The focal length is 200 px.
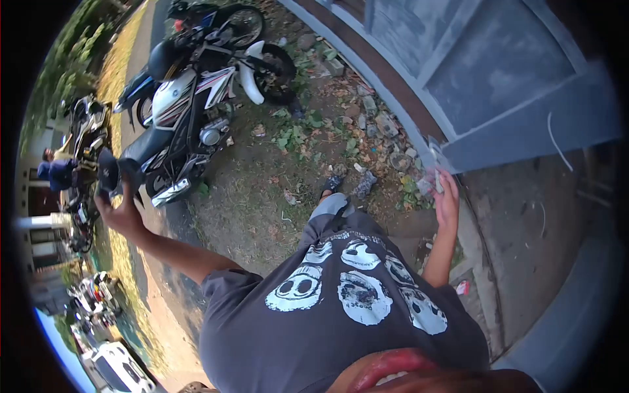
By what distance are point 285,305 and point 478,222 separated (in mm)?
1803

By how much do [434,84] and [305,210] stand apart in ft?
4.087

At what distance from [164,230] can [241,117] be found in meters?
1.417

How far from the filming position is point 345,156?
4.943 feet

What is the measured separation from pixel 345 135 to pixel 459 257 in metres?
1.437

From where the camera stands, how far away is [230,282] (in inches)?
11.54

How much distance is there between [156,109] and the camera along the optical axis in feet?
2.712

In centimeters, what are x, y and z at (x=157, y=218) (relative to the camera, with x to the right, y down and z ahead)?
(-174.4, 25.2, 157.2)

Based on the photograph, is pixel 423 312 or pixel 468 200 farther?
pixel 468 200

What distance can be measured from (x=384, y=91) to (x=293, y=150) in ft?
2.733

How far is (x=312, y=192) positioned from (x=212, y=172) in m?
0.929

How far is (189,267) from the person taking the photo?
348 mm

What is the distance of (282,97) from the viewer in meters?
1.532

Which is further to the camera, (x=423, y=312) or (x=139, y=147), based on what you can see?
(x=139, y=147)

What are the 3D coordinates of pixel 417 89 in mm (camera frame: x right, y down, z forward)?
(506, -567, 896)

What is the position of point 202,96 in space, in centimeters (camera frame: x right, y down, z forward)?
(-74.9, -60.9, 97.0)

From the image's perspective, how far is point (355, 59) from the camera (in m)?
1.289

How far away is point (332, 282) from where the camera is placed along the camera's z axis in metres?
0.271

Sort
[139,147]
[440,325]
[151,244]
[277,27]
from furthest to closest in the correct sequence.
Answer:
1. [277,27]
2. [139,147]
3. [151,244]
4. [440,325]

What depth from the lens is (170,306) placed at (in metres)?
1.605

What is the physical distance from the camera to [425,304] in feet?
0.818

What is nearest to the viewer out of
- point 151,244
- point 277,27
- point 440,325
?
point 440,325
